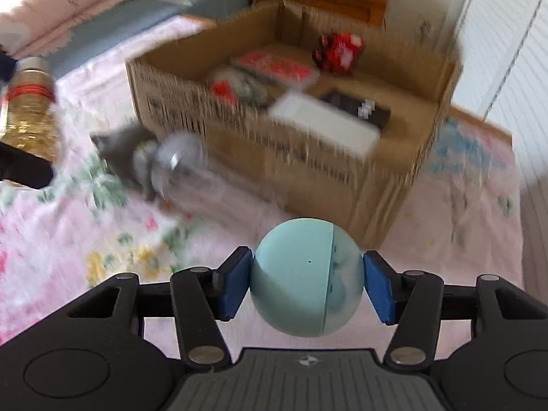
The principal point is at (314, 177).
Using a camera-centered coordinate system with x right, y down, z forward, where is the pale blue-green ball, in inches? (0.0, 1.5, 4.8)
Output the position of the grey toy animal relative to the camera: x, y, z in inches, axes x right, y down, z forward. (-5.5, -0.8, 9.3)
